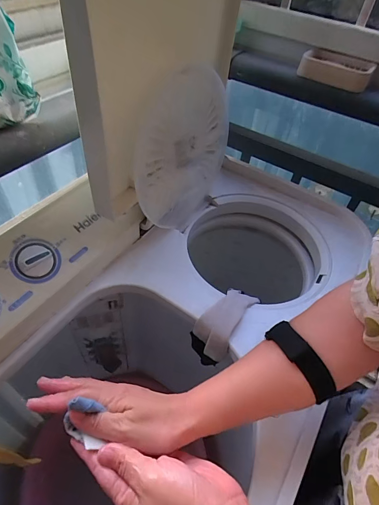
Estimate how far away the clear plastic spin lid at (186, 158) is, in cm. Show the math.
Edge pixels: (201, 66), (160, 227)
Real size: about 27.6 cm
Size in pixels = sqrt((201 - 160)^2 + (227 - 66)^2) = 166 px
Focal length: about 320 px
Distance from the camera = focal length * real size / size in pixels = 320 * 27.6 / 166 = 53.2 cm
